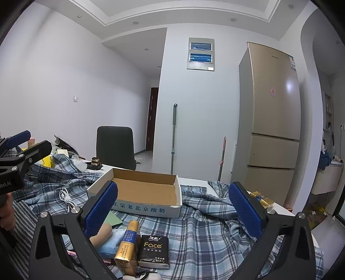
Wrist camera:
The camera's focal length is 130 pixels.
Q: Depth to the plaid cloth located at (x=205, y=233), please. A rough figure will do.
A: 0.2 m
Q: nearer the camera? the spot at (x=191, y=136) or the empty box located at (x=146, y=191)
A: The empty box located at (x=146, y=191)
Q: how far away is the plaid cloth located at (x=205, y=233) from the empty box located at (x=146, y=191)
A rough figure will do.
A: 0.2 m
